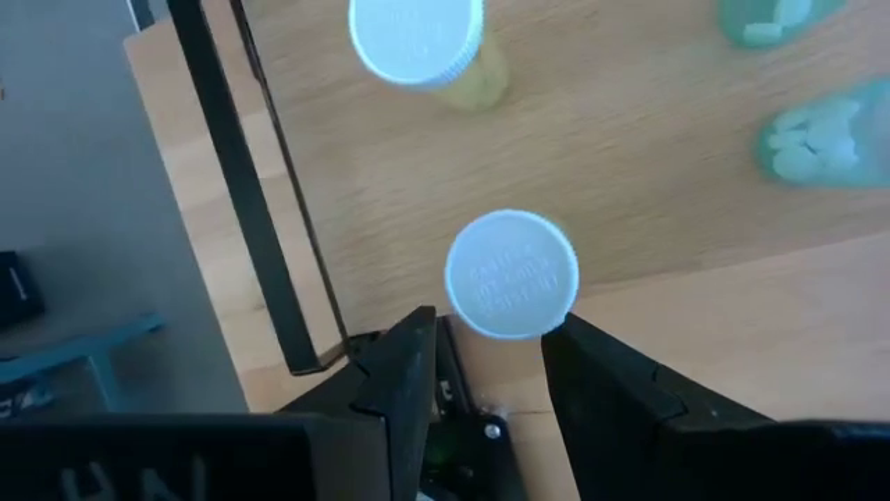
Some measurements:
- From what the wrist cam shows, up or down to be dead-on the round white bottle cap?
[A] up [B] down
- [A] up
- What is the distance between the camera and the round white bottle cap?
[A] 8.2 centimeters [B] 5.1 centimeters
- [A] 8.2 centimeters
